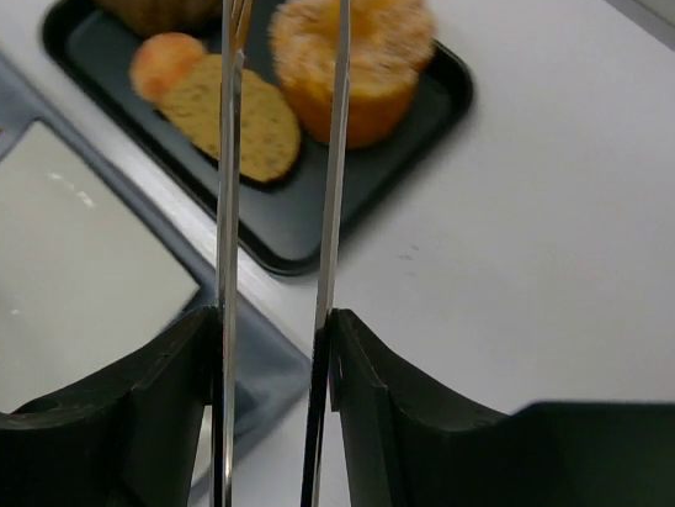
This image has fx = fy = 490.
Q1. Would swinging the camera left bring the black tray at (88, 43) closer to the middle of the image?
A1. yes

Q2. From the wrist camera's view, if the gripper slides left, is it moving toward or away from the large ridged orange pastry at (394, 47)?
A2. away from

Q3. A person stands in front of the camera, facing it. Which of their hands, left or right, is nearer to the black tray at (88, 43)?
A3. right

